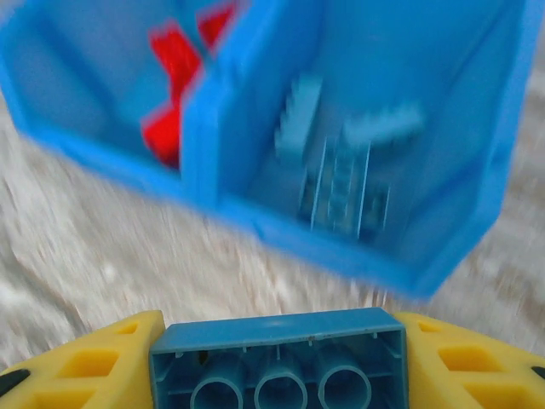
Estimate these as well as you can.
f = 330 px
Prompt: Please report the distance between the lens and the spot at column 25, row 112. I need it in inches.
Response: 8.8 inches

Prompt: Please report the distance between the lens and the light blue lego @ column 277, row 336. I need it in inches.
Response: 3.0 inches

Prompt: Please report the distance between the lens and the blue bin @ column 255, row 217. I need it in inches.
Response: 8.3 inches

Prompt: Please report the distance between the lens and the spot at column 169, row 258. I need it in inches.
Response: 10.4 inches

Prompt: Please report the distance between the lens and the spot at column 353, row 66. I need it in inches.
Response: 12.2 inches

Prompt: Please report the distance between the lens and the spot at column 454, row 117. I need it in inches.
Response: 9.7 inches

